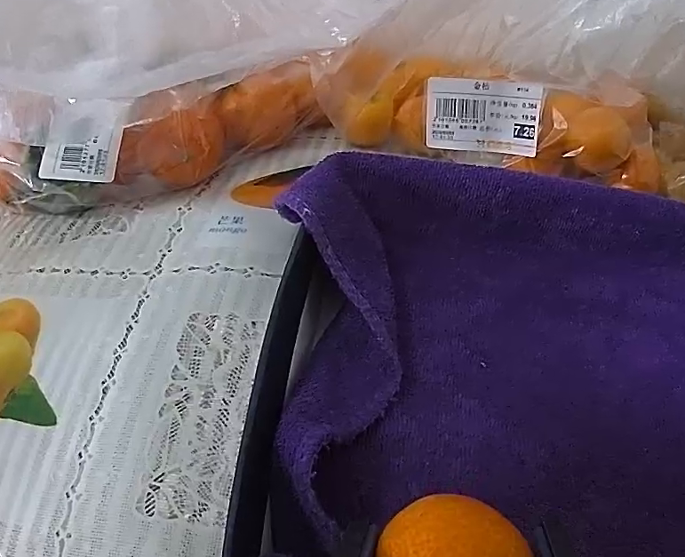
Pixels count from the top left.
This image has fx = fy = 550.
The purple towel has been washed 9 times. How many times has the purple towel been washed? The purple towel has been washed 9 times.
Depth to the purple towel at pixel [642, 359], please. Roughly 170 millimeters from the viewpoint.
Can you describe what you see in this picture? An orange fruit sits at the bottom of the view in front of a purple towel, with clear plastic bags of orange fruit behind it on a tablecloth printed with fruit and lace patterns.
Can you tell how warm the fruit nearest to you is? No, I can't tell its temperature from the picture.
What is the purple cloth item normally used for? Drying or wiping things
